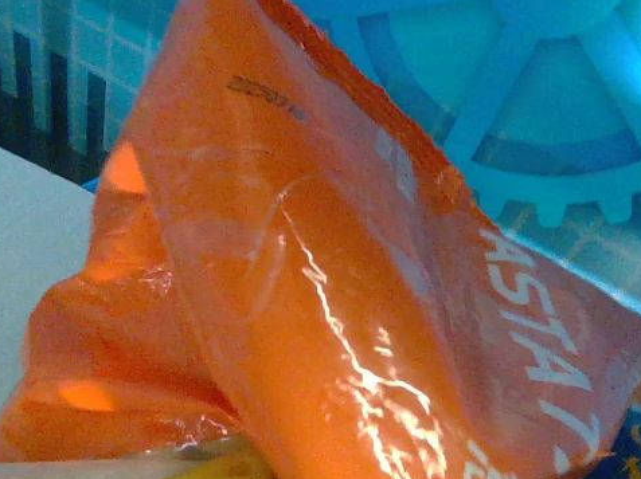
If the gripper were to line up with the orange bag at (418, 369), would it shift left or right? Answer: right
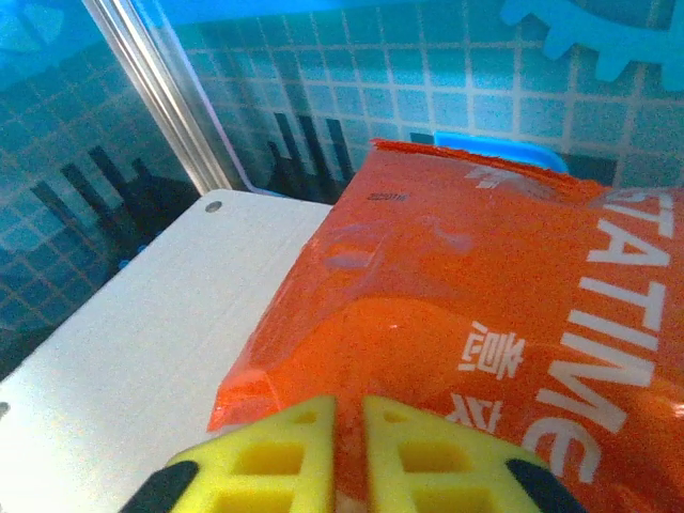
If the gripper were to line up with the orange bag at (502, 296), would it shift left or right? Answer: right
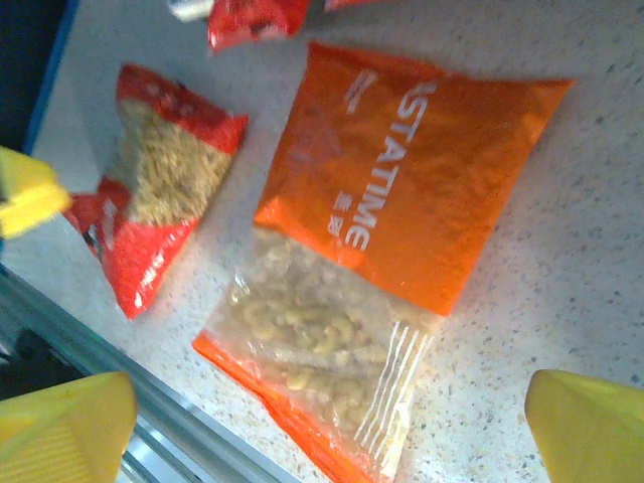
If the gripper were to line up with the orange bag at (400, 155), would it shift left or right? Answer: right
